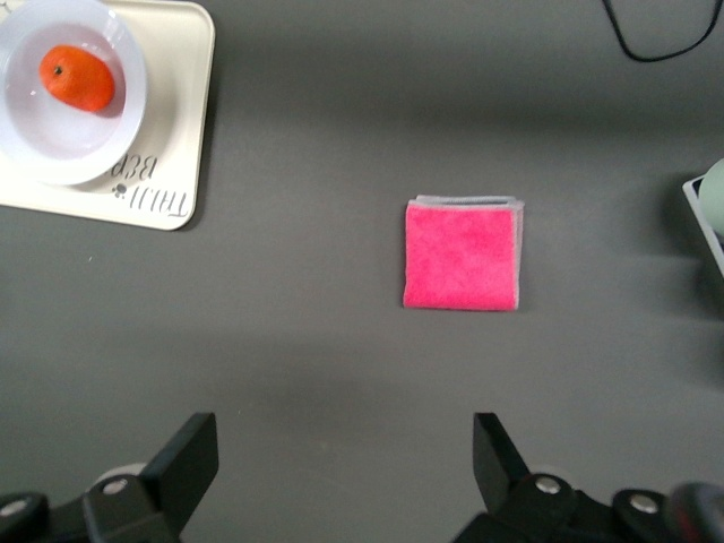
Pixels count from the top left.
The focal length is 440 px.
1. Q: distance between the point at 643,161 and the point at 11,84?
(a) 42.7 cm (b) 76.1 cm
b
2. Guess how far the point at 384,284 is from the lens.
(a) 69.8 cm (b) 49.7 cm (c) 35.4 cm
b
3. Tell me the distance between the camera and the point at 343,66.
(a) 49.0 cm (b) 25.2 cm
a
4. From the camera's point of view, is the point at 529,371 or the point at 11,84 farther away?
(a) the point at 529,371 (b) the point at 11,84
b
5. distance from camera to the point at 155,194?
(a) 86.1 cm (b) 53.5 cm
b
6. what is distance of the point at 643,161 to the camera
(a) 75.8 cm (b) 44.8 cm
b
7. Give the depth of the point at 309,117 relative to the camera.
(a) 49.9 cm (b) 79.1 cm (c) 125.3 cm
a
